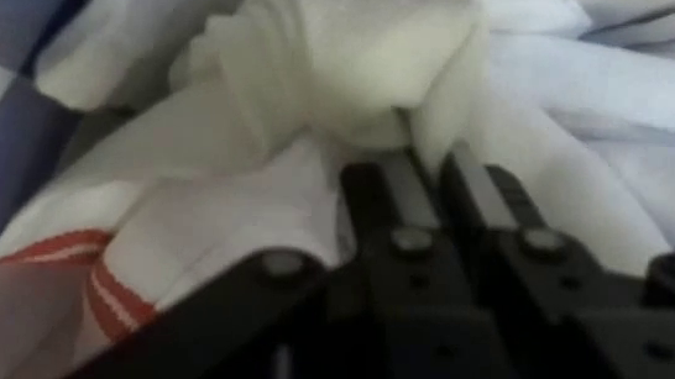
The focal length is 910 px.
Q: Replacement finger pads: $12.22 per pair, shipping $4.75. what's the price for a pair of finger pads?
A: $12.22
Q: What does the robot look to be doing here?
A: Gripping or handling cloth
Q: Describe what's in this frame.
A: A black gripper is up against a bunched-up pile of white and cream fabric, part of it with red stripes.
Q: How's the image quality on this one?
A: Blurry, with soft focus
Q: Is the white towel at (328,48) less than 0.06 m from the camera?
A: no
